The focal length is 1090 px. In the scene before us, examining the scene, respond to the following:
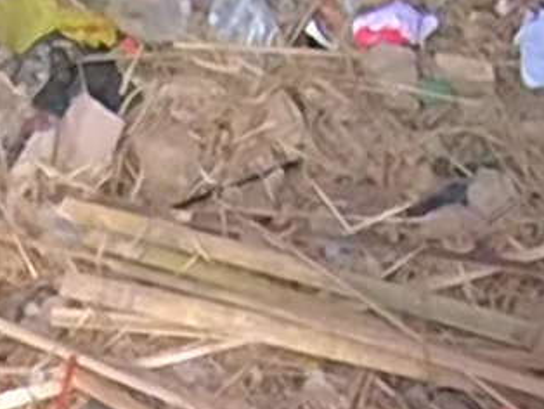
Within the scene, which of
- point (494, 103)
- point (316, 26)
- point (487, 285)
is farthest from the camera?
point (316, 26)

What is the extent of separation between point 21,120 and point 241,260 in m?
0.36

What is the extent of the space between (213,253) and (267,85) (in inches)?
10.21

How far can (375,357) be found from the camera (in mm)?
981

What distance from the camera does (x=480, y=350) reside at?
0.97m

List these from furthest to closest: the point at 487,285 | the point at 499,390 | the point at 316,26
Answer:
the point at 316,26 > the point at 487,285 > the point at 499,390

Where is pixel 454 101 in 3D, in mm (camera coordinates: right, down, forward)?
(207, -116, 1227)

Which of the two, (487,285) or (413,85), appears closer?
(487,285)

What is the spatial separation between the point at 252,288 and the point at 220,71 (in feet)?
1.11

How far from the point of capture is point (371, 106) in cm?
124.0

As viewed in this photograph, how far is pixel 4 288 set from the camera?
110.8 centimetres

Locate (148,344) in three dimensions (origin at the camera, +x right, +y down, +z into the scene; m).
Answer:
(-0.114, 0.128, 1.023)

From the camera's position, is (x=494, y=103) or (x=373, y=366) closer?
(x=373, y=366)

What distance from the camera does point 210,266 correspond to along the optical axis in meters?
1.05

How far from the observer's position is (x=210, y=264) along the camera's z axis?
1052mm

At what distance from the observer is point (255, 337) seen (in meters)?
1.01

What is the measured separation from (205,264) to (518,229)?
0.32 meters

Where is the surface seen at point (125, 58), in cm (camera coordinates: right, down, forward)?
(-17.7, -17.7, 132.7)

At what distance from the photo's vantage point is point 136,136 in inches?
48.92

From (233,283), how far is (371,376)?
0.16 m

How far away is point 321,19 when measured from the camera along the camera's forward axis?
136.3 centimetres

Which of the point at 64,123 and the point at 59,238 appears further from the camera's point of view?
the point at 64,123

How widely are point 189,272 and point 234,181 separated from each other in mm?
171
